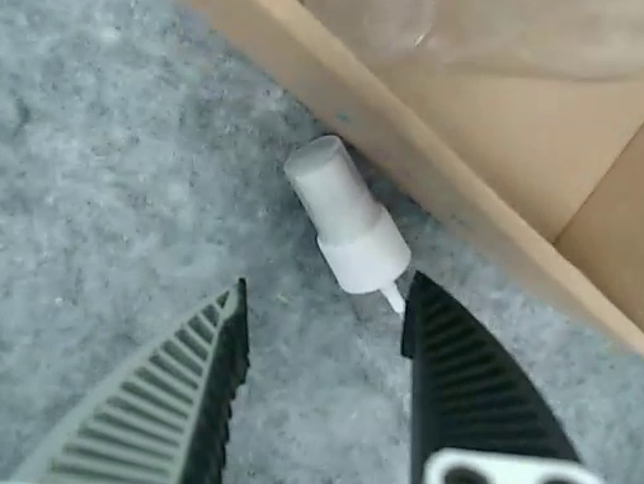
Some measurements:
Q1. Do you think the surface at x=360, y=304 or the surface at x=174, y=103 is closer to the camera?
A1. surface at x=174, y=103

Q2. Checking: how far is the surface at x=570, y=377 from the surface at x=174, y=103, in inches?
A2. 6

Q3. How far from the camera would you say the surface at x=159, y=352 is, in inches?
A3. 4

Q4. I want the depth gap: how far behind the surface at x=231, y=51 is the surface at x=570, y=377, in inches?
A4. 2

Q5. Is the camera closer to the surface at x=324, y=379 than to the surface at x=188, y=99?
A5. No

